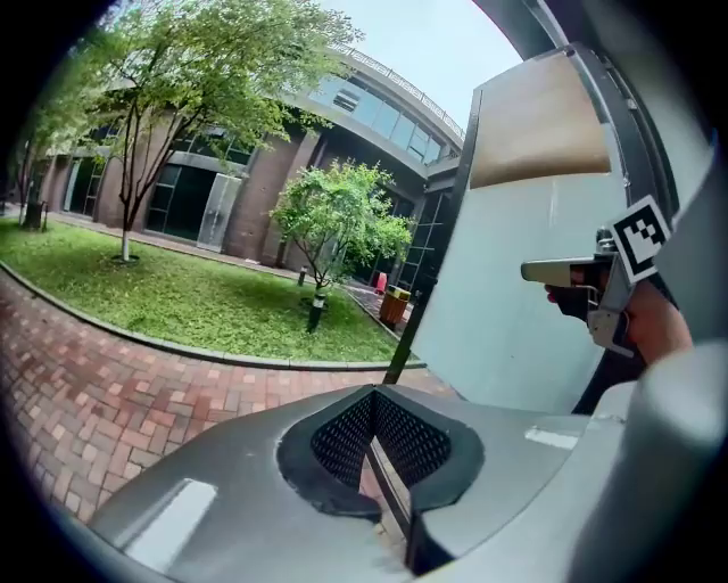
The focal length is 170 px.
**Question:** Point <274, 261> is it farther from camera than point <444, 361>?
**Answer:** Yes

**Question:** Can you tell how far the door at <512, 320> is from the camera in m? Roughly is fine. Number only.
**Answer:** 0.4

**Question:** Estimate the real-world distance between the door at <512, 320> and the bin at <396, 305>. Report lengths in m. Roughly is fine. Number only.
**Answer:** 3.1

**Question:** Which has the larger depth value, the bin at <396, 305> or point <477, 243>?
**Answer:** bin at <396, 305>

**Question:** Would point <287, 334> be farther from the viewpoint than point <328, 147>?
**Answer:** No

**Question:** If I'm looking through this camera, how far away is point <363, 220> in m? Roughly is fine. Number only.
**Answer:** 2.8

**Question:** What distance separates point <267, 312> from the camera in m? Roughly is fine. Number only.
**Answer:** 2.3

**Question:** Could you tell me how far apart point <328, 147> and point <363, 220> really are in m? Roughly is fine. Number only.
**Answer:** 4.8

